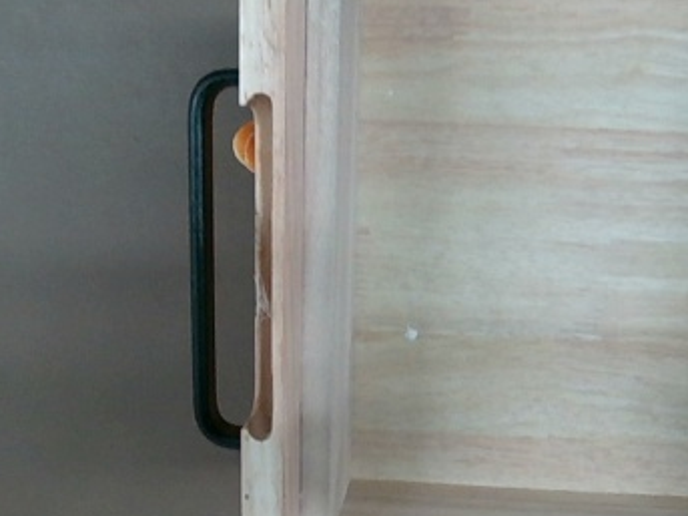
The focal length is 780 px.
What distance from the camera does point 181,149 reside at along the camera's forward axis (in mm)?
615

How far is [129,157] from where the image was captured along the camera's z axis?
2.038 ft

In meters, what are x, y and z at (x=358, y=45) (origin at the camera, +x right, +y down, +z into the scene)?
(0.007, -0.096, 0.358)

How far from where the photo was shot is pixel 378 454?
407mm

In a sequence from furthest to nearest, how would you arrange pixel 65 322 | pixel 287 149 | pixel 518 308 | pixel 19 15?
pixel 65 322, pixel 19 15, pixel 518 308, pixel 287 149

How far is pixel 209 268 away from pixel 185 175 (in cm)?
28.2

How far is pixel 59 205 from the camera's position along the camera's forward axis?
635 mm

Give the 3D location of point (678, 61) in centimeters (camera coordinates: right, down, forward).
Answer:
(15.7, -9.2, 35.0)

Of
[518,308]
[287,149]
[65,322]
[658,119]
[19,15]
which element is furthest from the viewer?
[65,322]

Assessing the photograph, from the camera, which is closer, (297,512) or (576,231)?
(297,512)

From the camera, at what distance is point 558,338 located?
1.255 ft

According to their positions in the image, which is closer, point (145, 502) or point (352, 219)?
point (352, 219)

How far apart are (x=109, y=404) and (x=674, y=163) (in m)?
0.489

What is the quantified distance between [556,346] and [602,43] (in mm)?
149

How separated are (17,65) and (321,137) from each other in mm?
402

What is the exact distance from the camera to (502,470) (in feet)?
1.311

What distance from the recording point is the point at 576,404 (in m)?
0.388

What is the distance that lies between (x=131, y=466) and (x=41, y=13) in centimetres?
36.2

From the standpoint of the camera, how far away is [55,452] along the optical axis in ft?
2.205

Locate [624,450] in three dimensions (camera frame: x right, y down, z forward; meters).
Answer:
(0.146, 0.101, 0.388)

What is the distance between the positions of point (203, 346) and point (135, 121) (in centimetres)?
31.2

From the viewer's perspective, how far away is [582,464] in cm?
39.3
